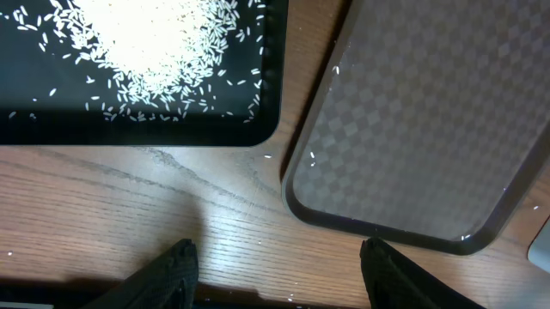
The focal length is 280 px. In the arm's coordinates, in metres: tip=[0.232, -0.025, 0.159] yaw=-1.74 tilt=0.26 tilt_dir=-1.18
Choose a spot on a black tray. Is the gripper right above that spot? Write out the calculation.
Black tray: pixel (35, 72)
Where the gripper would land: (238, 143)
Offset right in the picture ≈ -0.145 m
Offset up in the picture ≈ 0.053 m
Picture right, in the arm's axes = (cos(yaw), sin(yaw)) = (cos(-1.74), sin(-1.74)) = (-0.168, -0.986)
Picture up, in the arm's axes = (-sin(yaw), cos(yaw)) = (0.986, -0.168)
Move = offset right × picture right + offset up × picture up = -0.145 × (-0.168, -0.986) + 0.053 × (0.986, -0.168) = (0.077, 0.134) m
Goal = tip + move = (0.232, -0.025) + (0.077, 0.134) = (0.309, 0.109) m
Distance to move = √(0.077² + 0.134²) = 0.155 m
Lined up (within 0.02 m)? 0.155 ≥ 0.02, so no
